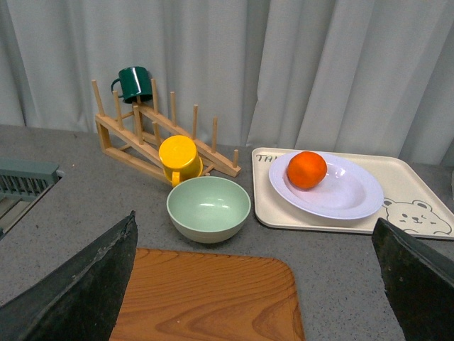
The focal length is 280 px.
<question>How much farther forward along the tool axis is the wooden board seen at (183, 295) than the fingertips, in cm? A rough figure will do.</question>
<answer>Approximately 16 centimeters.</answer>
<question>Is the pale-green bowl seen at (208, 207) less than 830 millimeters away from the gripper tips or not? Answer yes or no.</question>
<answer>yes</answer>
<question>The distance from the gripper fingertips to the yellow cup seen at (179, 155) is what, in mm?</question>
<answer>The yellow cup seen at (179, 155) is 411 millimeters away.</answer>
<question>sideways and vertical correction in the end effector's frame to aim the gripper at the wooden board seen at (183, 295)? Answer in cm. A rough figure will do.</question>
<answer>The in-plane displacement from the gripper axis to the wooden board seen at (183, 295) amounts to 7 centimeters left and 26 centimeters down.</answer>
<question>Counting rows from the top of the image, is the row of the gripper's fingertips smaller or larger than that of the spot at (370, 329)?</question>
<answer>The row number is smaller for the gripper's fingertips.</answer>
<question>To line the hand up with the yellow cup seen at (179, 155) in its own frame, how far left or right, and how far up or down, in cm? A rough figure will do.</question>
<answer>In the gripper's frame, pointing the fingers straight at the yellow cup seen at (179, 155) calls for a shift of 9 centimeters left and 15 centimeters down.</answer>
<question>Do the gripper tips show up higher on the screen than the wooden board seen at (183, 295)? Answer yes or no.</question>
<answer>Yes.</answer>
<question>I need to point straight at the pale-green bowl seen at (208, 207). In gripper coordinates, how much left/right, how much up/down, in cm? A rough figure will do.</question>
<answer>To line the gripper up with the pale-green bowl seen at (208, 207) in its own frame, it should move 4 centimeters left and 25 centimeters down.</answer>
